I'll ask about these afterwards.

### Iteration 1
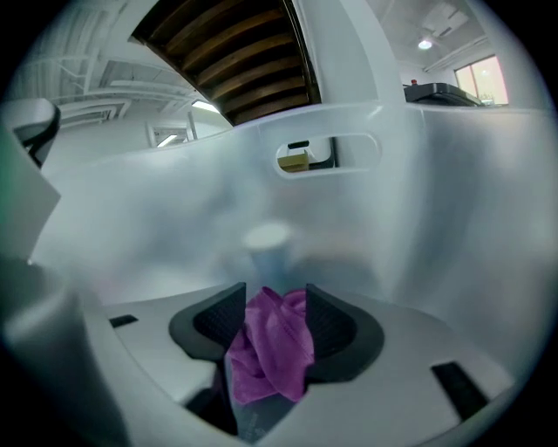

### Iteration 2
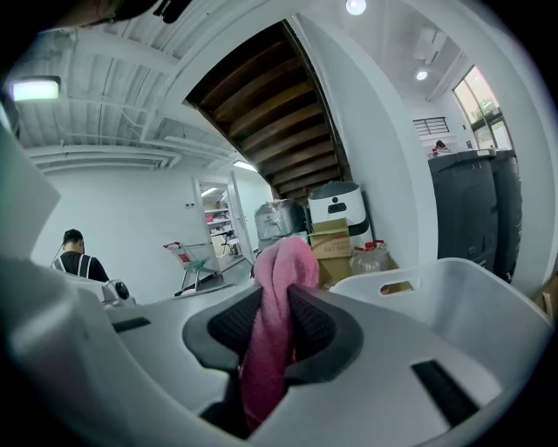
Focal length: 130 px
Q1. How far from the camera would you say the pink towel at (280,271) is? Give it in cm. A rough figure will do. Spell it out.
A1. ten centimetres

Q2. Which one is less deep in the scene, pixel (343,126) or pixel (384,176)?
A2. pixel (384,176)

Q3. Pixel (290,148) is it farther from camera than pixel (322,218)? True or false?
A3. true

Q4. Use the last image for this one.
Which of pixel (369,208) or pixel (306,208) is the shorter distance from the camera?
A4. pixel (369,208)

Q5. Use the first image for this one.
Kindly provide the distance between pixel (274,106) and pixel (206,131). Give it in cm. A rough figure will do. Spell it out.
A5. two hundred seventeen centimetres

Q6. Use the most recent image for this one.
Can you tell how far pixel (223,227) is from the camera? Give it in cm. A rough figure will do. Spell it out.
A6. five hundred twenty-five centimetres

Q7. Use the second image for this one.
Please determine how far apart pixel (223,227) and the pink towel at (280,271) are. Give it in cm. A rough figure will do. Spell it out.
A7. five hundred sixty-two centimetres

